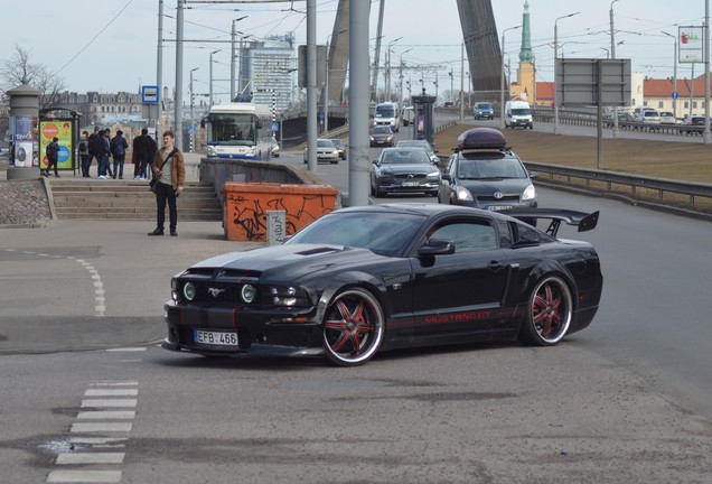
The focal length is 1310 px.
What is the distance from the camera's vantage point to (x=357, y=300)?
10.4 m

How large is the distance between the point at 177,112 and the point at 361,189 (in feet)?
110

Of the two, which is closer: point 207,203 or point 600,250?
point 600,250

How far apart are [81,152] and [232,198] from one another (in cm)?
2456

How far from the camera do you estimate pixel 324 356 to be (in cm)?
1020

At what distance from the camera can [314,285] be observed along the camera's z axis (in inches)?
397

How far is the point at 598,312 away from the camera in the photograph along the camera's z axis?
14.3 meters

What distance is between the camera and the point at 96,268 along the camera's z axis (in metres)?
18.2

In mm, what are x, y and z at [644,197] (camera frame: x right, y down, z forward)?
(7918, -1215, 36031)

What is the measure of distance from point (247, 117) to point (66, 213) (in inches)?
930

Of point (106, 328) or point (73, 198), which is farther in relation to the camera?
point (73, 198)

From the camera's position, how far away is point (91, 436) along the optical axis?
25.1 feet

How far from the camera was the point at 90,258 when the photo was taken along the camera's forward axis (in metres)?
19.9

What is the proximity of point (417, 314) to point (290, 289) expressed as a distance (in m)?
1.26

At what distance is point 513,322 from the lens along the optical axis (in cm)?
1144

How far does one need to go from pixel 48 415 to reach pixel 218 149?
160ft

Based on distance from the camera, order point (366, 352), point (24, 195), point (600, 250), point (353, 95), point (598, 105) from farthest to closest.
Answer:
point (598, 105)
point (24, 195)
point (600, 250)
point (353, 95)
point (366, 352)

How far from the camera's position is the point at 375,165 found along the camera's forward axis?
3981 centimetres

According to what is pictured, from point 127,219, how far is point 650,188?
1408cm

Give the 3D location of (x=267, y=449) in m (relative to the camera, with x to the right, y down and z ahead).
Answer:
(-0.50, 1.16, 7.33)

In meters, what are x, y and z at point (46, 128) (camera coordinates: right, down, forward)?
(-10.26, -3.77, 43.47)

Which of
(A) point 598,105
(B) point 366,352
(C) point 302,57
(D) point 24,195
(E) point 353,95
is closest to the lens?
(B) point 366,352

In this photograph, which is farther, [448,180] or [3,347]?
[448,180]
